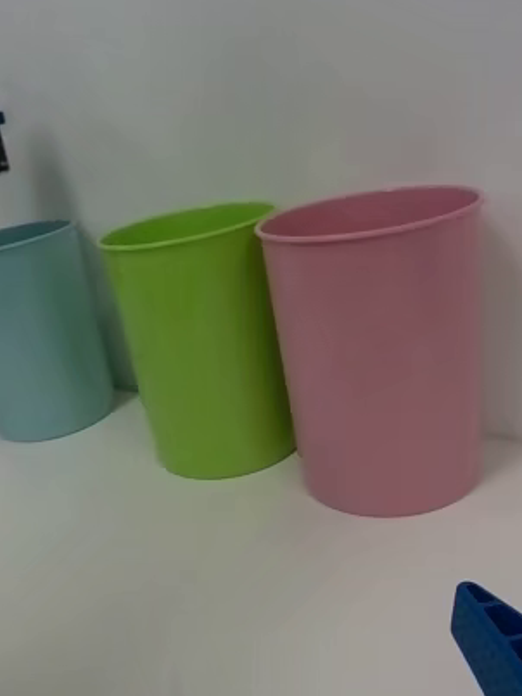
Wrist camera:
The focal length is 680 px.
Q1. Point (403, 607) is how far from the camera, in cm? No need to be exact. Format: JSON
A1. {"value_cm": 41}

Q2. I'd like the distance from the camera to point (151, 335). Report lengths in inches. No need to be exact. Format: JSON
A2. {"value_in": 21}

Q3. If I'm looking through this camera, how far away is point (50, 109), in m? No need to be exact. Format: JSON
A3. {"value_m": 0.71}

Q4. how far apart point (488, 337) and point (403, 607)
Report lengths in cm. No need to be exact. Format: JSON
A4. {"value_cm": 24}

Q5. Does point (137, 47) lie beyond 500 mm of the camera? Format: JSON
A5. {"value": true}

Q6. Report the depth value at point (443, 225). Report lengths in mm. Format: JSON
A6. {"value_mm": 417}

